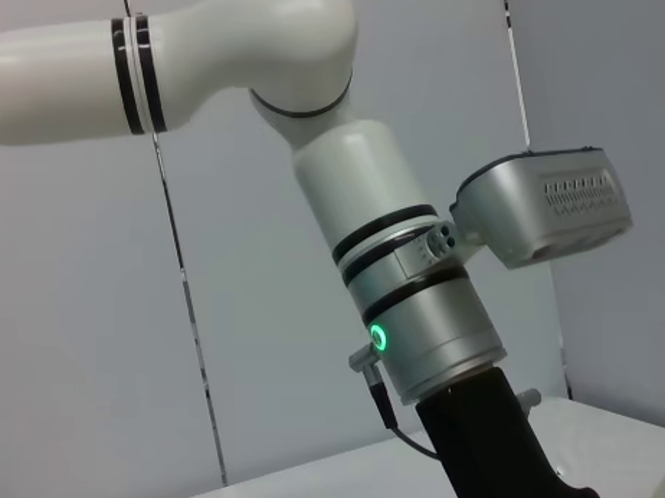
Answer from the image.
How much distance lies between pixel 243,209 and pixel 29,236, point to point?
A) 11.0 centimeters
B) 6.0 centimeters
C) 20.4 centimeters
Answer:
C
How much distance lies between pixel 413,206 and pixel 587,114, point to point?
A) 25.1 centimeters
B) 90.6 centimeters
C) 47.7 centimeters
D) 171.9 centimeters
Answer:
C
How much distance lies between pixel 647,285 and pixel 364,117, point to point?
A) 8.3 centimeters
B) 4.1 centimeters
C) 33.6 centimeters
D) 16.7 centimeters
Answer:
C
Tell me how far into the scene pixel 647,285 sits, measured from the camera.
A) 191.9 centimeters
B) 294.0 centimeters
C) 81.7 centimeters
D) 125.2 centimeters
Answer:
C
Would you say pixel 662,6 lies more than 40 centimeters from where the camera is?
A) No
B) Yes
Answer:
B
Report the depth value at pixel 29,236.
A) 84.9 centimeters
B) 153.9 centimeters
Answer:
A
